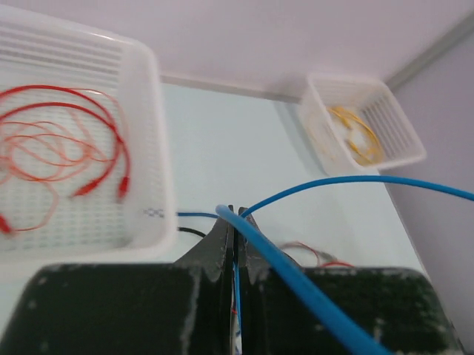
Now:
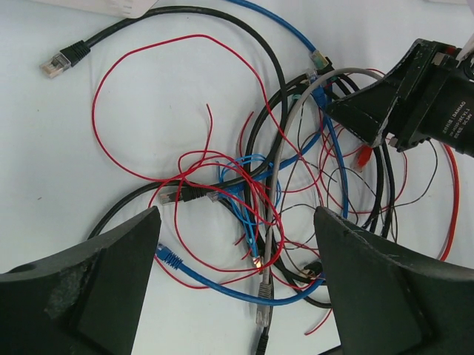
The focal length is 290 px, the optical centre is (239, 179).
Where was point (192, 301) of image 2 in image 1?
out of view
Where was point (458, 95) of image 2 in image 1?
moved
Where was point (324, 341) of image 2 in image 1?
out of view
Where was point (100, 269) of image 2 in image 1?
on the gripper
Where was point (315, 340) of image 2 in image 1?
out of view
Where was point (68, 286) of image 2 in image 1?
on the gripper
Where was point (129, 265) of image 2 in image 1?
on the gripper
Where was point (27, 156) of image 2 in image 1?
out of view
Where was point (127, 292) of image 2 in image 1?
on the gripper
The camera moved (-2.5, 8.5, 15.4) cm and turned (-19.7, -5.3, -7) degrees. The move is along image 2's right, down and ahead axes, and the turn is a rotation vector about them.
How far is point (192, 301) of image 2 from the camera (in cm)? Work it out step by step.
In image 1: out of view, so can't triangulate
Estimated depth ~ 28.4 cm
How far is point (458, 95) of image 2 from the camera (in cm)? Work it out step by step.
In image 1: it moved, so can't triangulate
Estimated depth ~ 24.5 cm
